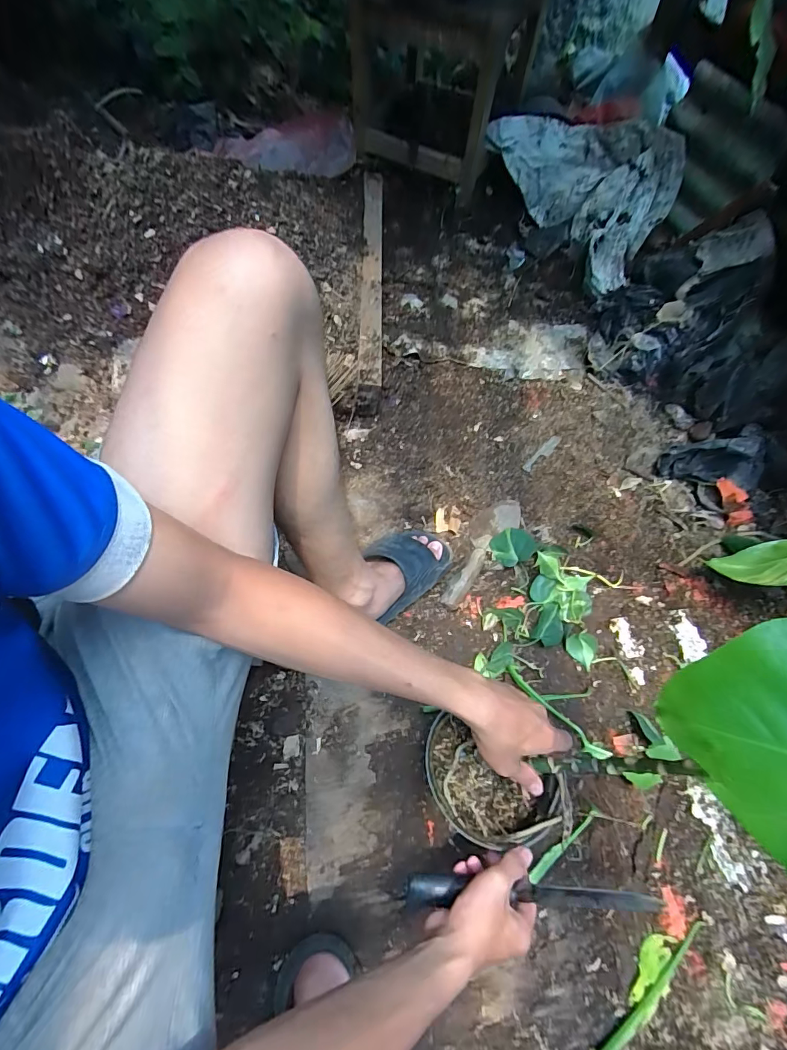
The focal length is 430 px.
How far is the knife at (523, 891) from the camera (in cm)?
44.1
